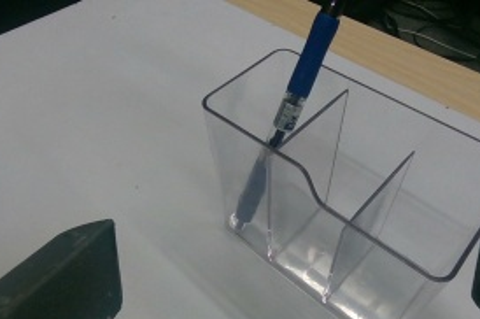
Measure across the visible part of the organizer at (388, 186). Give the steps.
Real size ≈ 11.3 cm
Edge pixels: (274, 265), (391, 99)
Apparent size = √((391 - 274)² + (265 - 99)²) = 203 px
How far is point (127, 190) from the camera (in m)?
0.276
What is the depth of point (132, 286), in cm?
23.2
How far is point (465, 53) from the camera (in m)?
1.493
